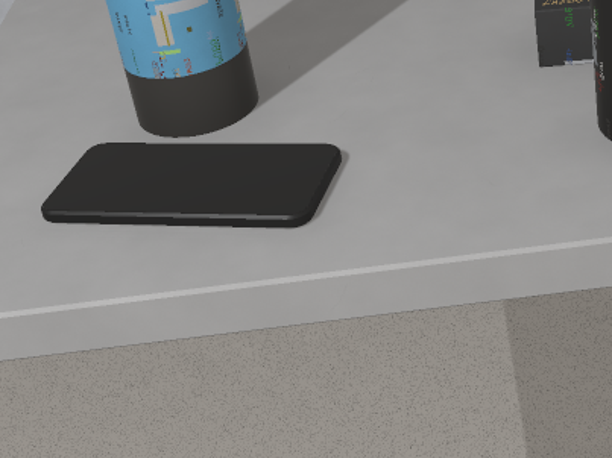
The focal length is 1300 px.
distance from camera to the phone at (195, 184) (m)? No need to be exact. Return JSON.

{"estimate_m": 0.72}

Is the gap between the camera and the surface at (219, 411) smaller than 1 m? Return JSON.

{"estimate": false}

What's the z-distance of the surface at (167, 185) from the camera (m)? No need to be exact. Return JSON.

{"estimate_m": 0.72}

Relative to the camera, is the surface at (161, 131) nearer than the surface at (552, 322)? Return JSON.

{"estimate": true}

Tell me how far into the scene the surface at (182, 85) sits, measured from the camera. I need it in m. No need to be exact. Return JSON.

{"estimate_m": 0.76}

